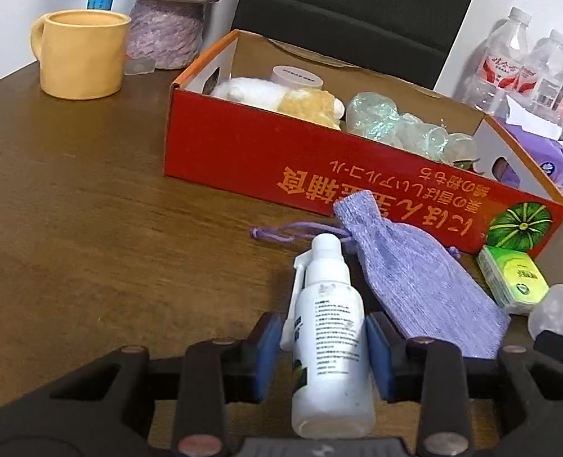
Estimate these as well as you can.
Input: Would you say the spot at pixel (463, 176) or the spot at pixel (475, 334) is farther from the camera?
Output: the spot at pixel (463, 176)
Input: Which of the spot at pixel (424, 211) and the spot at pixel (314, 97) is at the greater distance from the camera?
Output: the spot at pixel (314, 97)
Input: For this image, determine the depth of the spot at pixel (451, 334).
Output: 21.1cm
